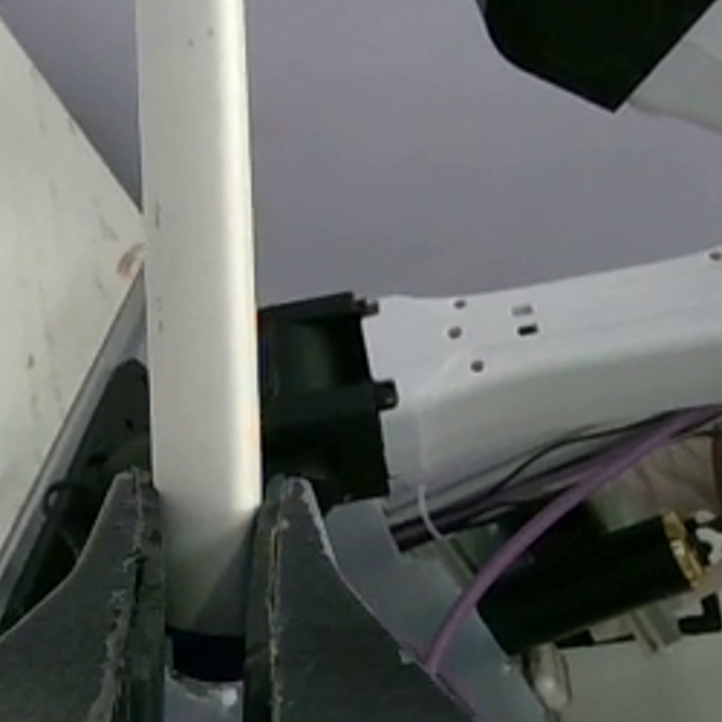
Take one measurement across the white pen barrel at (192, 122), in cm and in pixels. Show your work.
True size ≈ 1.3 cm
Edges: (139, 124), (248, 120)
Size in pixels = √((248 − 139)² + (124 − 120)²) = 109 px
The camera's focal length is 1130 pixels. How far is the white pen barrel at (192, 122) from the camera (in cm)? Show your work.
Distance = focal length × true size ÷ size in pixels = 1130 × 1.3 ÷ 109 = 13.5 cm
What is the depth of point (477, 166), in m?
0.750
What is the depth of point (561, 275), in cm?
78.6
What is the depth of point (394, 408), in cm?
44.6
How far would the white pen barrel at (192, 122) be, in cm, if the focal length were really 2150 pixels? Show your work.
Distance = focal length × true size ÷ size in pixels = 2150 × 1.3 ÷ 109 = 25.6 cm
